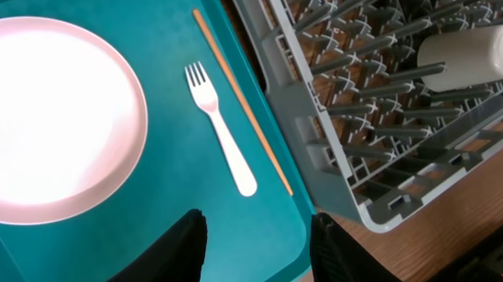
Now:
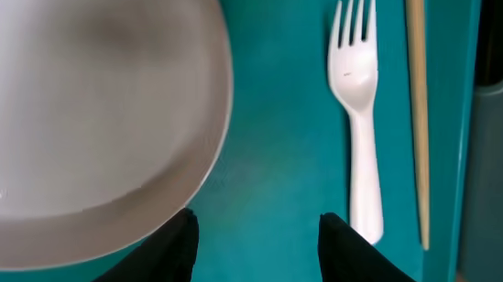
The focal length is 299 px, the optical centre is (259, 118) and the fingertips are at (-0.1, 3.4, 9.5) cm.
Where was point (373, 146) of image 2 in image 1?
[226, 128]
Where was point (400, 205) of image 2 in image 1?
[261, 166]
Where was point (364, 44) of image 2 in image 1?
[205, 83]
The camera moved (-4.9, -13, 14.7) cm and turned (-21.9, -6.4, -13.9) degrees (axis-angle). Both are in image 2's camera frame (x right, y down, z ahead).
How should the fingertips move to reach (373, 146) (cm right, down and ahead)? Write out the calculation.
Match in image 1: (226, 128)
Lens distortion: small
Without the rotation = (226, 128) rotated by (21.9, 6.4, 13.9) degrees = (272, 6)
Parallax in y = 6 − 146 = -140 px
Pixels from centre = 6 − 118 = -112 px
Depth = (focal length × move down − pixels from centre × move ahead) / parallax = (299 × (-13) − (-112) × 14.7) / (-140) = (-3887 − (-1646.4)) / (-140) = -2240.6 / (-140) = 16.0 cm
Right of the camera = (x − centre x) × depth / focal length = (373 − 259) × 16.0 / 299 = 6.1 cm
Down from the camera = (y − centre y) × depth / focal length = (146 − 118) × 16.0 / 299 = 1.5 cm
From the fingertips = (right, down, depth) − fingertips = (6.1, 1.5, 16.0) − (-0.1, 3.4, 9.5) = (6.2, -1.9, 6.5) cm
Between the fingers? no
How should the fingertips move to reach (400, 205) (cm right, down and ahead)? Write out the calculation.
Match in image 1: (261, 166)
Lens distortion: small
Without the rotation = (261, 166) rotated by (21.9, 6.4, 13.9) degrees = (297, 54)
Parallax in y = 54 − 205 = -151 px
Pixels from centre = 54 − 118 = -64 px
Depth = (focal length × move down − pixels from centre × move ahead) / parallax = (299 × (-13) − (-64) × 14.7) / (-151) = (-3887 − (-940.8)) / (-151) = -2946.2 / (-151) = 19.5 cm
Right of the camera = (x − centre x) × depth / focal length = (400 − 259) × 19.5 / 299 = 9.2 cm
Down from the camera = (y − centre y) × depth / focal length = (205 − 118) × 19.5 / 299 = 5.7 cm
From the fingertips = (right, down, depth) − fingertips = (9.2, 5.7, 19.5) − (-0.1, 3.4, 9.5) = (9.3, 2.3, 10.0) cm
Between the fingers? no
